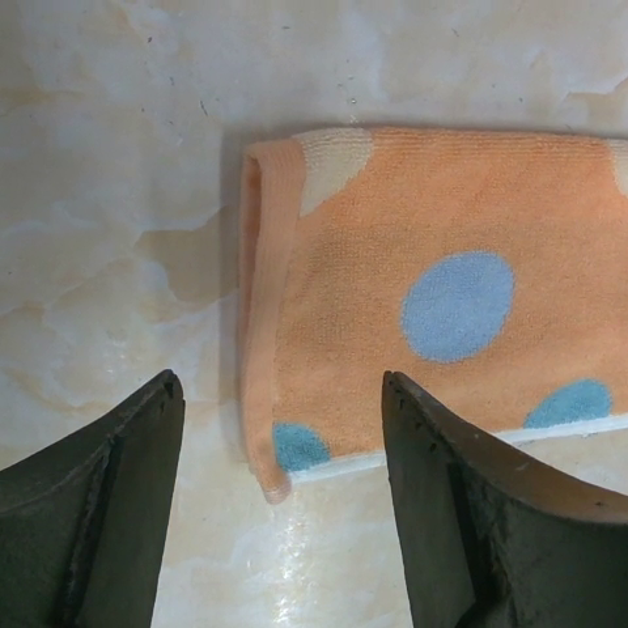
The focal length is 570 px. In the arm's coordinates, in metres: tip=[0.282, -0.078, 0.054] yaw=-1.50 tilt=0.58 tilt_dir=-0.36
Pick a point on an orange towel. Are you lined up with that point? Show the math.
Orange towel: pixel (578, 275)
Where the gripper would land: (252, 337)
Error right in the image ≈ 0.127 m
Error up in the image ≈ 0.010 m
Image right, in the arm's axes = (cos(yaw), sin(yaw)) = (cos(-1.50), sin(-1.50)) = (0.071, -0.997)
Image up, in the arm's axes = (-sin(yaw), cos(yaw)) = (0.997, 0.071)
Move = error right × image right + error up × image up = 0.127 × (0.071, -0.997) + 0.010 × (0.997, 0.071) = (0.019, -0.126) m
Goal = tip + move = (0.282, -0.078) + (0.019, -0.126) = (0.301, -0.204) m
Length of the move = √(0.019² + (-0.126)²) = 0.127 m
Lined up (within 0.02 m)? 0.127 ≥ 0.02, so no
